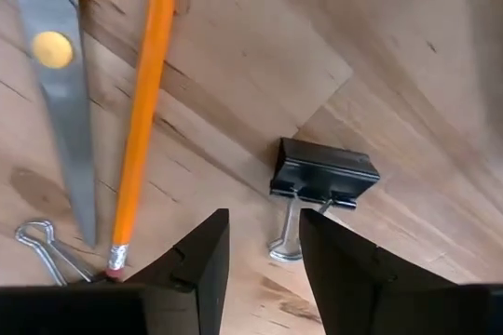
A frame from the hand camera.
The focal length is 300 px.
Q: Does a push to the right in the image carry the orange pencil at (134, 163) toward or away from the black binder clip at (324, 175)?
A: toward
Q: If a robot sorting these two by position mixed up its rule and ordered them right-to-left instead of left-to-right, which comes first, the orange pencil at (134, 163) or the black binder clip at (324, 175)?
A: the black binder clip
